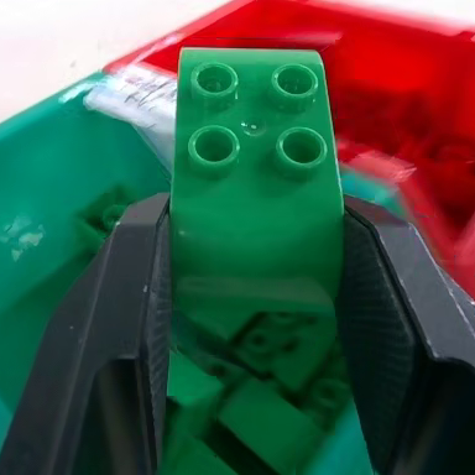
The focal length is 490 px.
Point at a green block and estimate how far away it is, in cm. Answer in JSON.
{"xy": [256, 203], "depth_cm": 8.8}
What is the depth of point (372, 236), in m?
0.075
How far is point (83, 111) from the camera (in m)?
0.194
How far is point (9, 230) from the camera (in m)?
0.188
